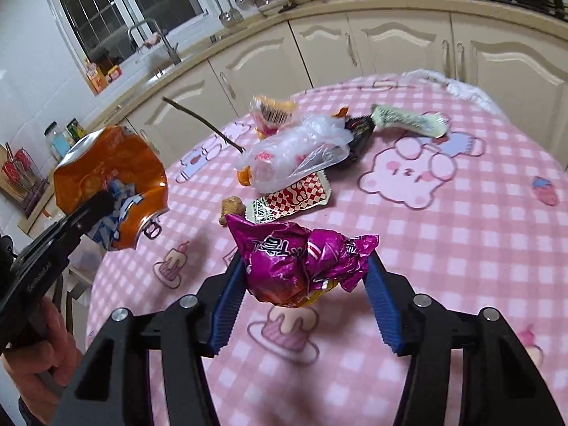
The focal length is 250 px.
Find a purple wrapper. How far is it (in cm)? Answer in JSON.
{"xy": [289, 260], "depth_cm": 9.7}
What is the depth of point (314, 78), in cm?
117.6
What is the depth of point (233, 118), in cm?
109.5
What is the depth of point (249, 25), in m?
1.147
